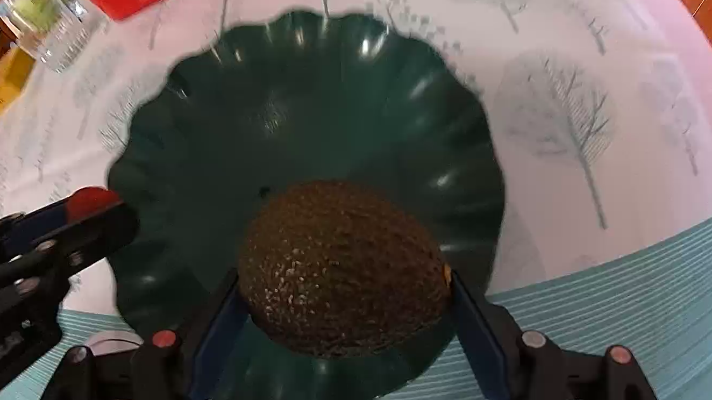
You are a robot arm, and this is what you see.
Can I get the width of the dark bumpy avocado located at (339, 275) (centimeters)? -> 5.7 centimeters.
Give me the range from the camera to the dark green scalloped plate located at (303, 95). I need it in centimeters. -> 19.6 centimeters.
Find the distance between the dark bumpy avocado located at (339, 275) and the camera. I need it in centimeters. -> 8.3 centimeters.
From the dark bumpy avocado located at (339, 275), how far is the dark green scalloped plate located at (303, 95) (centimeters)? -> 14.0 centimeters.
